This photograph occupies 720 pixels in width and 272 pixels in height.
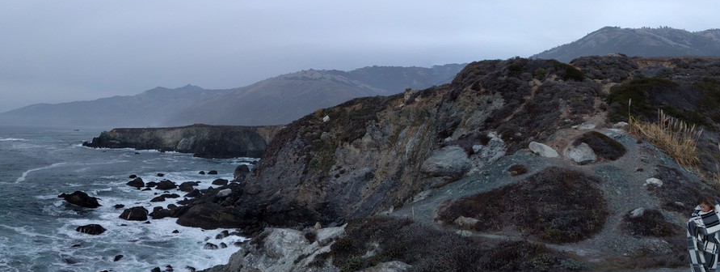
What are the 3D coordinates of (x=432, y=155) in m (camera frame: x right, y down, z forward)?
(3.97, 1.08, 24.07)

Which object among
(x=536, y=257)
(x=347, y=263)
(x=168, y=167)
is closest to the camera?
(x=536, y=257)

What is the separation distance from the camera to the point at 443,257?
11572 mm

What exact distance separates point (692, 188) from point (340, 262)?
1234 centimetres

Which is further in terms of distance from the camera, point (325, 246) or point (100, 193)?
point (100, 193)

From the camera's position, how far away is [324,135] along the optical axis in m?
42.2

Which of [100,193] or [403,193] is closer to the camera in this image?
[403,193]

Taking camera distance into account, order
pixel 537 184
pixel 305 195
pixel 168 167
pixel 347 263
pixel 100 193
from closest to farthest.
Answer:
pixel 347 263
pixel 537 184
pixel 305 195
pixel 100 193
pixel 168 167

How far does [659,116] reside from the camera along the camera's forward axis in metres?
21.4

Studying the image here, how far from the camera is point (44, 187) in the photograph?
4533cm

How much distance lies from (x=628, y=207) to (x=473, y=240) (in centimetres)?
545

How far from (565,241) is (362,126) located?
2796cm

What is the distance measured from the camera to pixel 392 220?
15.5m

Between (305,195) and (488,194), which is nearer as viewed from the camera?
(488,194)

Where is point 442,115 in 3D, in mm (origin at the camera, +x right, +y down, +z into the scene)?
(5783, -1438, 30986)

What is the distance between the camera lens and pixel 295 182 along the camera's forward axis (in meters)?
39.0

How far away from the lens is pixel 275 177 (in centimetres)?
4117

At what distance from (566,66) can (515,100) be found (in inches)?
228

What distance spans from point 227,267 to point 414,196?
29.4 ft

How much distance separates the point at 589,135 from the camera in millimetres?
18852

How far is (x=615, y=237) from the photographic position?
491 inches

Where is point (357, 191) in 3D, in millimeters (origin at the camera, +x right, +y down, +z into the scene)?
(-178, 4353, 34760)

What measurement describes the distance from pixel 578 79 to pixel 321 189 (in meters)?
20.8
